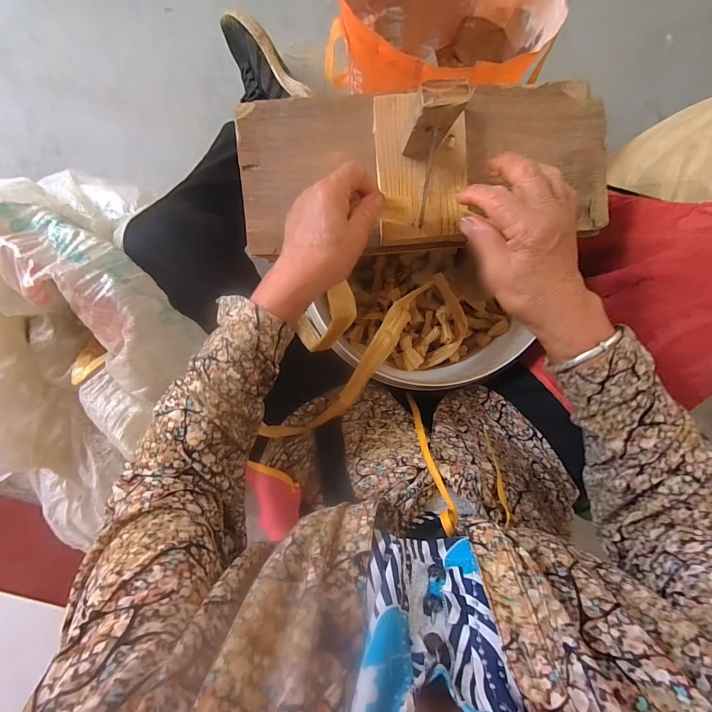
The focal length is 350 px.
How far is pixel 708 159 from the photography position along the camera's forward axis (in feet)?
1.301

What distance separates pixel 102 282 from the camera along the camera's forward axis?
0.331 metres

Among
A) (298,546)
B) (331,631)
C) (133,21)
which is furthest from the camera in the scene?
(133,21)

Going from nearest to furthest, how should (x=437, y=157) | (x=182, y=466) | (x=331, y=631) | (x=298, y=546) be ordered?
1. (x=331, y=631)
2. (x=298, y=546)
3. (x=182, y=466)
4. (x=437, y=157)

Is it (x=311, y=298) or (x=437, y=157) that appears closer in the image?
(x=311, y=298)

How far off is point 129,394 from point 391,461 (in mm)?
292

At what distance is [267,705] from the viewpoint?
0.164m

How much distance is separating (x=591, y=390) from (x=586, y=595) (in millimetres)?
144

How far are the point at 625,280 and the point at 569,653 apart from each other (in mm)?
369

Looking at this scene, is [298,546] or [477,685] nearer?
[477,685]

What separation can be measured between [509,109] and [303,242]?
0.279 m

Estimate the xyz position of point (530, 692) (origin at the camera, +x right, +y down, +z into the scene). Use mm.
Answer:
(85, 163, 168)

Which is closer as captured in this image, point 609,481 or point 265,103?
point 609,481

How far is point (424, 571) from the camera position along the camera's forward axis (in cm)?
23.5

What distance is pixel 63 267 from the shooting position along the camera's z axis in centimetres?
33.0

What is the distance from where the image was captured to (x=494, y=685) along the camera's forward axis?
17.7 centimetres

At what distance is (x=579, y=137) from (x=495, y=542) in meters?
0.410

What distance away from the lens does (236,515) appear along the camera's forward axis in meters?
0.300

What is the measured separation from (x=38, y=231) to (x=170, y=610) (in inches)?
15.76

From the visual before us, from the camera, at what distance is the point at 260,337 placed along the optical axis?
27.6cm

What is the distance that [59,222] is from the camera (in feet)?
1.230

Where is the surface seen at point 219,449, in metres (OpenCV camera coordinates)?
(-0.115, 0.079, 0.294)

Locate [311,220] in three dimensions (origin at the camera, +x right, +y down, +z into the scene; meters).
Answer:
(-0.036, -0.109, 0.279)
